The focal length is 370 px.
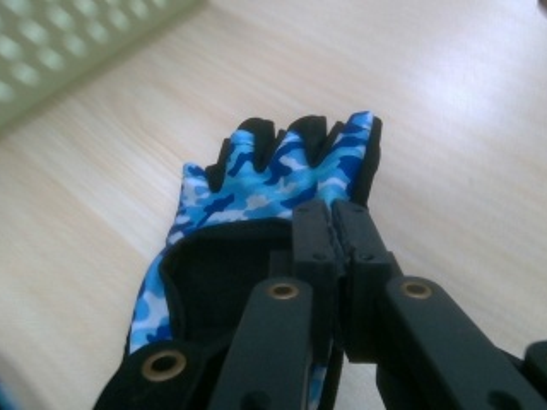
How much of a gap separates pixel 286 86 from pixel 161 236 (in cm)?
11.5

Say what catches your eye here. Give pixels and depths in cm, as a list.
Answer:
- blue camouflage glove [272, 181]: 14.3 cm

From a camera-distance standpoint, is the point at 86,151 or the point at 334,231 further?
the point at 86,151

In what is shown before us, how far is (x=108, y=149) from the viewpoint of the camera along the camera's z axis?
0.653 ft

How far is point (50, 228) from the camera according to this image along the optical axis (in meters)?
0.18

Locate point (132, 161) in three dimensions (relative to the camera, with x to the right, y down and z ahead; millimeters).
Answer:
(-72, -23, 195)

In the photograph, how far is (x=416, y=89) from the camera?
8.59 inches

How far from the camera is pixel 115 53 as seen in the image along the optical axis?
230 millimetres

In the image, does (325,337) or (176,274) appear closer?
(325,337)

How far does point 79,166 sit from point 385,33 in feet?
0.68

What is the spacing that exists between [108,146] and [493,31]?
0.26 metres

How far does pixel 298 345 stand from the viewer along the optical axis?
56 mm

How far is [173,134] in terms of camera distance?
8.02 inches

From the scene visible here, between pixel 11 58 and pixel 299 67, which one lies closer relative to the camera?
pixel 11 58

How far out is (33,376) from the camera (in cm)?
14.4

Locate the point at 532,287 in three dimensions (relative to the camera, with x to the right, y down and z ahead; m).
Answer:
(0.114, 0.036, 0.156)

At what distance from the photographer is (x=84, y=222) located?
17.7 cm
